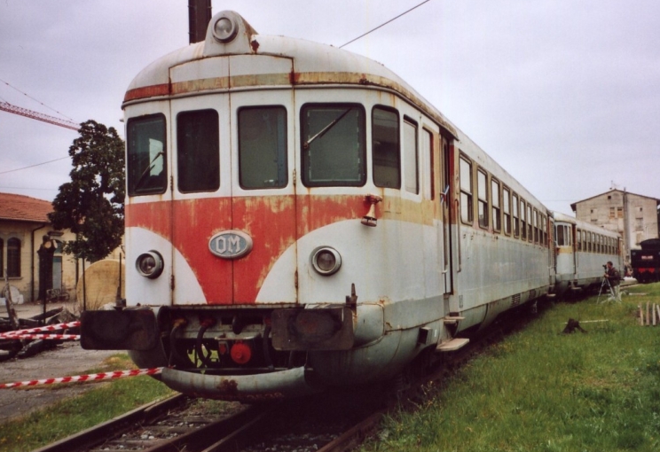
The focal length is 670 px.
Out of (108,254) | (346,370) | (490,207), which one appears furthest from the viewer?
(108,254)

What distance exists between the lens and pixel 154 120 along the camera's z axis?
588 cm

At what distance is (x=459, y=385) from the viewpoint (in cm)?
736

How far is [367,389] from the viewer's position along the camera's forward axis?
6838 millimetres

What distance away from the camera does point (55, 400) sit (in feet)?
25.2

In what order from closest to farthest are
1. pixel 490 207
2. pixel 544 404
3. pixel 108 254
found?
pixel 544 404 → pixel 490 207 → pixel 108 254

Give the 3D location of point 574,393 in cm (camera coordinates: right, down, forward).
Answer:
(251, 172, 690)

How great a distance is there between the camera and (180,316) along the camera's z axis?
5.62 metres

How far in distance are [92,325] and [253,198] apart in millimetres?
1649

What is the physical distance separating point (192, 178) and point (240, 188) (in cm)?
49

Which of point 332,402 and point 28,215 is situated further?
point 28,215

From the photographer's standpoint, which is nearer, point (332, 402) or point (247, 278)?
point (247, 278)

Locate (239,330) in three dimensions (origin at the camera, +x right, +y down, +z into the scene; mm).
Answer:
(-733, 840, 5398)

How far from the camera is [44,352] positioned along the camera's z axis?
1255cm

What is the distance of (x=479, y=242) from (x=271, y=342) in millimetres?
4463

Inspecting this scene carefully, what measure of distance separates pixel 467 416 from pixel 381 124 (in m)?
2.70

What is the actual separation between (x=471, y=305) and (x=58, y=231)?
25.6 m

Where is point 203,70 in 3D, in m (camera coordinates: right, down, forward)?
(-1.07, -1.32, 5.65)

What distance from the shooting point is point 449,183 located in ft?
25.1

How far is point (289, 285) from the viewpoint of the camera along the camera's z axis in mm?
5326

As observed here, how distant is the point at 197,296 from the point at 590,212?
238 feet

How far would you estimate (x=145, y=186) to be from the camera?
595 centimetres

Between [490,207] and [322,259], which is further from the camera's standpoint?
[490,207]
